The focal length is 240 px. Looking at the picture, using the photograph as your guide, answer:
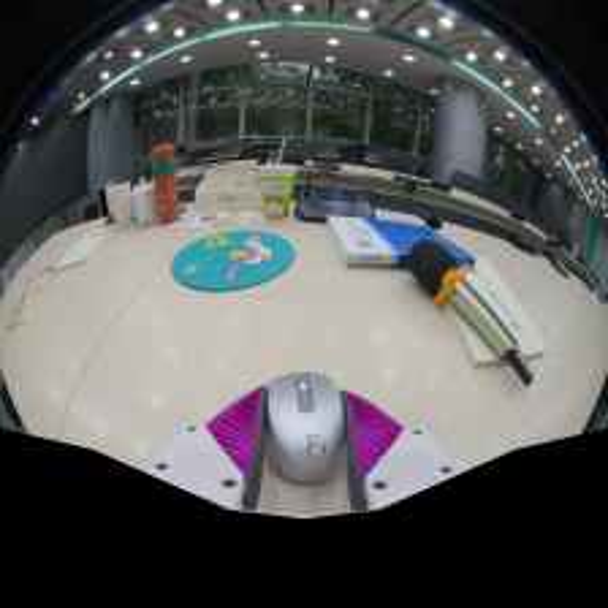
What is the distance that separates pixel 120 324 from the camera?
0.248 metres

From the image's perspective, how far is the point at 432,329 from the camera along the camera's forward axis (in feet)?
0.911

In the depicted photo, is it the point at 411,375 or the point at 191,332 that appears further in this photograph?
the point at 191,332

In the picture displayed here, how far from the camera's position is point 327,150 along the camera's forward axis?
12.420 ft

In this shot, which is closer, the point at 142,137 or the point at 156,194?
the point at 156,194

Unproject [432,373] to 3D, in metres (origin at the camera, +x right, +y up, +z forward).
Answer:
(0.140, -0.076, 0.223)

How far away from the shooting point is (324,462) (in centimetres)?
11.5

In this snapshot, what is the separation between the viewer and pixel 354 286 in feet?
1.127

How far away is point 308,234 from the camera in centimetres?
48.9

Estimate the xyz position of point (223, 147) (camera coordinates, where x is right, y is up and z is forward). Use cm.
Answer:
(-160.2, 309.3, 378.1)

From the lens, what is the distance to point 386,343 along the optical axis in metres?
0.258

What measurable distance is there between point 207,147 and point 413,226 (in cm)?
494.4

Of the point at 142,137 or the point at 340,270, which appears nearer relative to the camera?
the point at 340,270

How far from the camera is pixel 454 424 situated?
171mm

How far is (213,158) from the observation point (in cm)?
287.5

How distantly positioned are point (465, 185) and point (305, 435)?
3887 millimetres

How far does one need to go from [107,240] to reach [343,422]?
0.739 metres

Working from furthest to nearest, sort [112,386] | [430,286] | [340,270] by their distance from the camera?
[340,270]
[430,286]
[112,386]

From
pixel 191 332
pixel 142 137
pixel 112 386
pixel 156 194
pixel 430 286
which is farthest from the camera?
pixel 142 137

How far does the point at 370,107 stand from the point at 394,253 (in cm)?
548.4

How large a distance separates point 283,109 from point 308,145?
2521 mm

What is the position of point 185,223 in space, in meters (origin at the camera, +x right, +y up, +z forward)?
(-0.304, 0.204, 0.532)

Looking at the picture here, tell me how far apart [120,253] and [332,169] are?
144.6 cm
